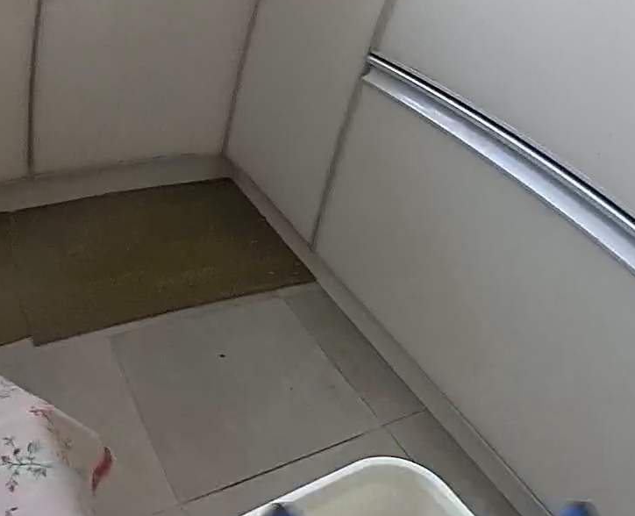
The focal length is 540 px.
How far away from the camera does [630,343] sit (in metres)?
0.421

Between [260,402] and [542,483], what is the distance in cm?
37.5

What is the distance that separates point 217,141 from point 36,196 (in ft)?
1.251

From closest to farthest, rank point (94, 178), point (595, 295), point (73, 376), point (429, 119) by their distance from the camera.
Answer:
point (595, 295) < point (429, 119) < point (73, 376) < point (94, 178)

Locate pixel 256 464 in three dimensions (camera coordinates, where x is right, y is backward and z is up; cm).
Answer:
(-7.9, -61.7, -24.2)

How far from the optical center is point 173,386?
694 mm

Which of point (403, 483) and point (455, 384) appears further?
point (455, 384)

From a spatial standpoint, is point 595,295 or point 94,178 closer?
point 595,295

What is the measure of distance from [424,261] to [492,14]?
0.304m

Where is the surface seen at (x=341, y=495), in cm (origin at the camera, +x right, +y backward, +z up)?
(1.2, -31.5, -14.6)

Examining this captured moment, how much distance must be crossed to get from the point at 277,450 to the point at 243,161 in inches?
23.71

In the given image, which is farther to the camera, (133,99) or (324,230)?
(133,99)

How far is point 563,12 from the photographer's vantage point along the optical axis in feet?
1.473

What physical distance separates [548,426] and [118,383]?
0.539 m

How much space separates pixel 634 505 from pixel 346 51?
67.7cm

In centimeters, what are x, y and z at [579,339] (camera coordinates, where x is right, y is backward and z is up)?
(24.8, -46.9, -7.1)

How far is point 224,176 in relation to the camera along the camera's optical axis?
116.5 centimetres

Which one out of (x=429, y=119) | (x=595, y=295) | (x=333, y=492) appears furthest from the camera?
(x=429, y=119)

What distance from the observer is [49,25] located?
77.3cm

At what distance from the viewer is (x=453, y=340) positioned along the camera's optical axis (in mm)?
619

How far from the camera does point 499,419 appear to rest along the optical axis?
0.567 metres

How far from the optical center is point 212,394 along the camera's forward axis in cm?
69.7

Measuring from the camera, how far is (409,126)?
644 mm
